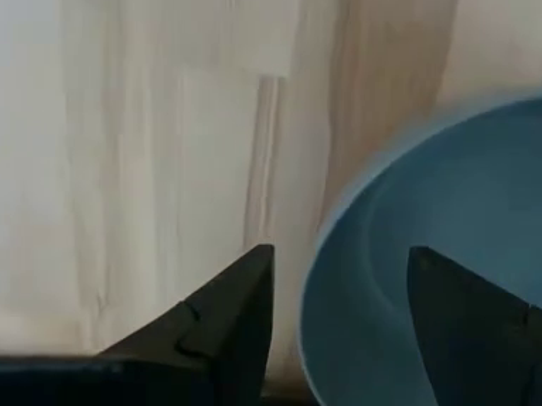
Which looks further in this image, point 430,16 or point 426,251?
point 430,16

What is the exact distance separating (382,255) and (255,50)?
0.341 feet

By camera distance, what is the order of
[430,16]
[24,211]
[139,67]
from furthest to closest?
[24,211]
[139,67]
[430,16]

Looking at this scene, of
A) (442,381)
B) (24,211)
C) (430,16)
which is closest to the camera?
(442,381)

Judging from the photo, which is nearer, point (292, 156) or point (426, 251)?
point (426, 251)

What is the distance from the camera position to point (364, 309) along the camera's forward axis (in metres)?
0.207

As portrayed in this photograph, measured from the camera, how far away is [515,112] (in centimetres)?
16.6

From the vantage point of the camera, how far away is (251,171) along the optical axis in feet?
0.651

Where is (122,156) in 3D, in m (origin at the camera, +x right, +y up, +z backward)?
(-0.064, 0.020, -0.202)

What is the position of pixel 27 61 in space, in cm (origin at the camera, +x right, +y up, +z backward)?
(-9.7, 5.7, -18.8)

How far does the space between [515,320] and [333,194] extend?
0.440 feet

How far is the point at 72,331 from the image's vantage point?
25.2 centimetres

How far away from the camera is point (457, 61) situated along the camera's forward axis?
0.168 m

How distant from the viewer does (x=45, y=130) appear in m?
0.201

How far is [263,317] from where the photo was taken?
89 mm

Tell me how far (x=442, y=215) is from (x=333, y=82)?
0.074 m

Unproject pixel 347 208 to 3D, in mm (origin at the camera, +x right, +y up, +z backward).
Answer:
(31, -2, -181)

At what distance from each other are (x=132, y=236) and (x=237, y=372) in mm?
162

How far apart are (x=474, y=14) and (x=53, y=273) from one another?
0.730 feet

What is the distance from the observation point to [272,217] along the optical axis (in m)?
0.207

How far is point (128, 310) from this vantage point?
241 mm

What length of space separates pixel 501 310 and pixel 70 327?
0.234 meters

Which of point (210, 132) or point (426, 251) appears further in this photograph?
point (210, 132)
